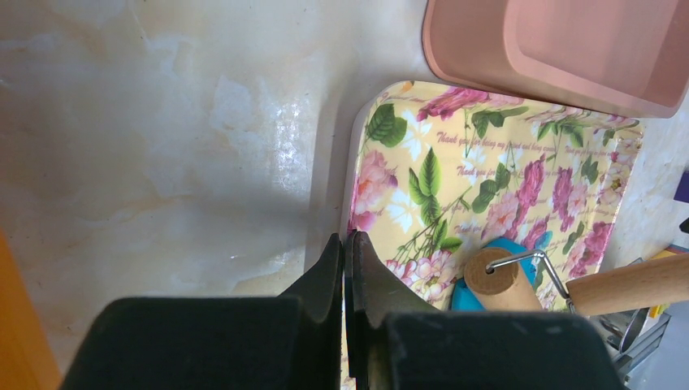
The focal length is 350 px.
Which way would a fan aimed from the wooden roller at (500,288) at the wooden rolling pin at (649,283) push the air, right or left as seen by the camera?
right

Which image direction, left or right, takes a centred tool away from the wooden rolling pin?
left

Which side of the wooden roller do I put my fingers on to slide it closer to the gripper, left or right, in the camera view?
right

